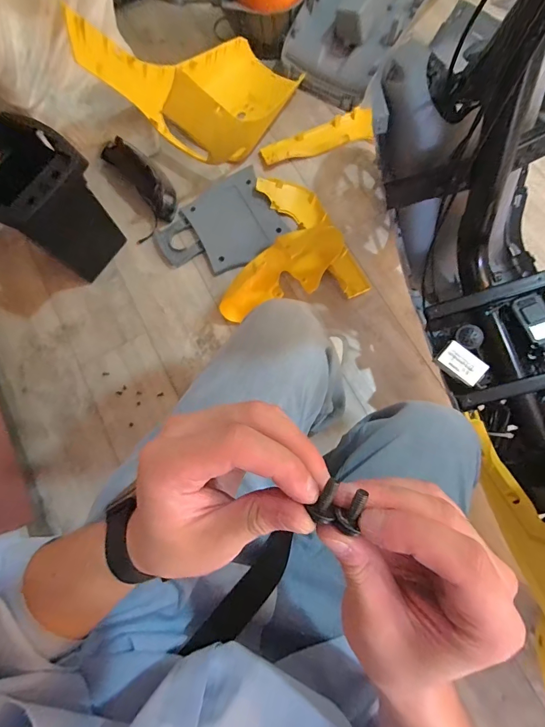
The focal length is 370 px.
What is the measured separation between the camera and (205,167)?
1.136 metres

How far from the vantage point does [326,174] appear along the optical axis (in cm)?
107.2

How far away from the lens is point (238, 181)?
105.2 cm

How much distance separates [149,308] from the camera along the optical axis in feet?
3.224

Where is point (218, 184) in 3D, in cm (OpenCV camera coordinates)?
(-15.5, -52.0, 106.1)

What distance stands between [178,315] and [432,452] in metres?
0.737

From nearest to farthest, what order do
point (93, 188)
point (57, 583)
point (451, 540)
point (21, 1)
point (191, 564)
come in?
point (451, 540)
point (191, 564)
point (57, 583)
point (21, 1)
point (93, 188)

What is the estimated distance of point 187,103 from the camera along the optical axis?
754 mm

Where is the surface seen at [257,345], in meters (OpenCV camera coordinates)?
(-0.016, -0.019, 0.391)

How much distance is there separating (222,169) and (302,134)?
0.257m

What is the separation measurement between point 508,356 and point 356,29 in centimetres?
98.7

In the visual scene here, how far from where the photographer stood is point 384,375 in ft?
3.046

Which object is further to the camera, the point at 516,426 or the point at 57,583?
the point at 516,426

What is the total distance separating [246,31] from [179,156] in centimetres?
44.2

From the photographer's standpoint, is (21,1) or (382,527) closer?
(382,527)

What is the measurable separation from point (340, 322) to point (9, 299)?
899mm

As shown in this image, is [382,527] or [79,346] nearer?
[382,527]

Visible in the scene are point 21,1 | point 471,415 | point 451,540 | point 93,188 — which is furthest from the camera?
point 93,188

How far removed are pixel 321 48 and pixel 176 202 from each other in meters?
0.616

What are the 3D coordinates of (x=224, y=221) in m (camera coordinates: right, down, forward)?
(-0.134, -0.395, 1.014)

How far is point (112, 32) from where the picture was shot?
3.344 feet

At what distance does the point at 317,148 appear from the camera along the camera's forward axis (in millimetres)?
1078

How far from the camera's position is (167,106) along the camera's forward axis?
733 millimetres
